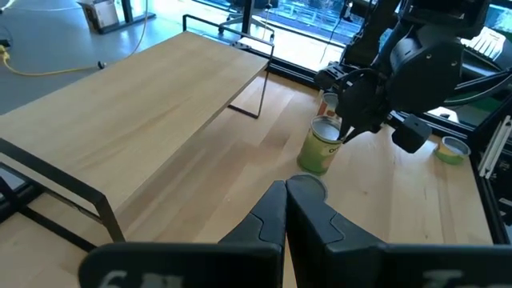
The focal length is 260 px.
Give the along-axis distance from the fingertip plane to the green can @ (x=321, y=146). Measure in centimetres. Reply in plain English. Only counting the approach direction, the green can @ (x=321, y=146) is forward of the fingertip plane by 33.6 cm.
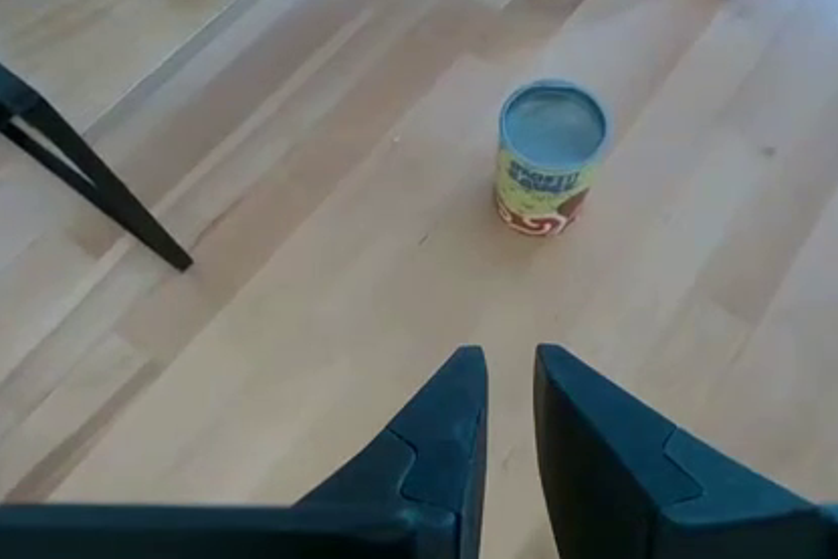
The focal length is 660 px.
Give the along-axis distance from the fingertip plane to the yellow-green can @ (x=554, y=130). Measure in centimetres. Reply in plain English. Only counting the approach direction, the yellow-green can @ (x=554, y=130) is forward of the fingertip plane by 29.1 cm.
